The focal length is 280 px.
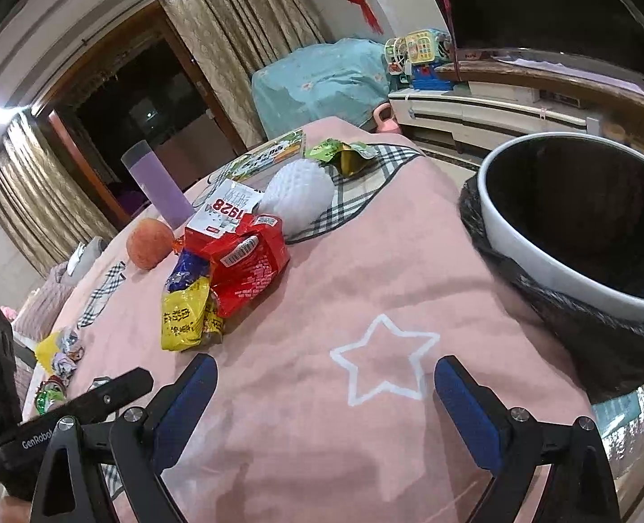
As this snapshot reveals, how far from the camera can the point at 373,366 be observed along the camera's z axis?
135 millimetres

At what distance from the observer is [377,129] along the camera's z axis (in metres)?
1.557

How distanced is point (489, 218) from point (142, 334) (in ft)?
1.169

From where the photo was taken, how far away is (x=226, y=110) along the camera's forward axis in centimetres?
201.2

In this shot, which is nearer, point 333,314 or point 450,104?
point 333,314

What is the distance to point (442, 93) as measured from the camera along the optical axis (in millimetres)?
1049

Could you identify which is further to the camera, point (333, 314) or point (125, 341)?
point (125, 341)

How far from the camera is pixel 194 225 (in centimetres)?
21.2

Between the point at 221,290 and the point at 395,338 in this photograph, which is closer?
the point at 395,338

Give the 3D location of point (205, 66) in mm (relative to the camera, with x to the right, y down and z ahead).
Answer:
(-967, -1646, 1729)

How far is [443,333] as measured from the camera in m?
0.128

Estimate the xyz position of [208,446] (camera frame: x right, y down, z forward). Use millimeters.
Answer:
(-73, 115, 134)

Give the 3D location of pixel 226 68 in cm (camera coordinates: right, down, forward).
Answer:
(-79.9, -164.8, 181.6)

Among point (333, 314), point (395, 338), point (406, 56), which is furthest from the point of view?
point (406, 56)

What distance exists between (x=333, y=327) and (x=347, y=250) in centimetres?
6.8

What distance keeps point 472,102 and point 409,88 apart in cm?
57.2

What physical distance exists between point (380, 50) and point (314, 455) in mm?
1836

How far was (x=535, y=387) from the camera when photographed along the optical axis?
3.35 inches

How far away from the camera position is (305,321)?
17.9 cm

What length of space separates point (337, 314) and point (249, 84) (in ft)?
8.079

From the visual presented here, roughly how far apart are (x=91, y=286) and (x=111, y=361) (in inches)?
61.87

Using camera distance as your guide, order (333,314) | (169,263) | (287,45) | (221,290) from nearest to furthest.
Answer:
1. (333,314)
2. (221,290)
3. (169,263)
4. (287,45)

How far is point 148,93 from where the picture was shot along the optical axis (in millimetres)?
2587
